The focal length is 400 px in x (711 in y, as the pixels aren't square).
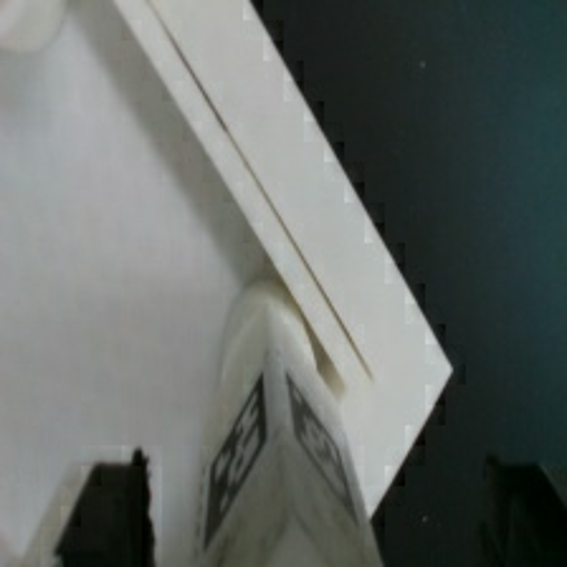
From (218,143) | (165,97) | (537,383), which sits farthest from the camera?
(537,383)

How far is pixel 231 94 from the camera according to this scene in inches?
4.87

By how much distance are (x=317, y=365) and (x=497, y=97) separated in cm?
9.7

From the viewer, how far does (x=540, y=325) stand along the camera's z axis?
17.8 centimetres

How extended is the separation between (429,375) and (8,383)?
0.157 meters

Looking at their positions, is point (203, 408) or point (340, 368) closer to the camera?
point (340, 368)

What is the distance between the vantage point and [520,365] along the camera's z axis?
0.180 m

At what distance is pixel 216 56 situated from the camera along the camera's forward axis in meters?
0.122

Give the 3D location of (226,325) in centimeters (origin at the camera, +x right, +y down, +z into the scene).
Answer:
(-2.4, 1.0, 15.7)

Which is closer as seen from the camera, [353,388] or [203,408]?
[353,388]

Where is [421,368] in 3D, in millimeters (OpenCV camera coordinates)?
(48, 18, 142)

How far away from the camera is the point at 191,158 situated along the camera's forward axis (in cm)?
14.9

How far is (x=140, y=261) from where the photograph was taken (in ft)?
0.498

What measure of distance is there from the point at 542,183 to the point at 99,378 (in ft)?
0.614

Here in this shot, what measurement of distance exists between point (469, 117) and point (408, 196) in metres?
0.030

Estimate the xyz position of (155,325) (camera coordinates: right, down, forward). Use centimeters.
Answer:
(-5.1, 1.0, 15.5)

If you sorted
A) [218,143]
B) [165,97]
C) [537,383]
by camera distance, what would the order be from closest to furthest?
[218,143], [165,97], [537,383]

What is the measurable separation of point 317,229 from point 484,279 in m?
0.086

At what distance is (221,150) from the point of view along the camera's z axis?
0.125 meters

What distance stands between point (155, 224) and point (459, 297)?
12.6cm

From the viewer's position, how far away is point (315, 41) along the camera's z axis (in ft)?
0.502

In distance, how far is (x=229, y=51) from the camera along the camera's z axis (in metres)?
0.122
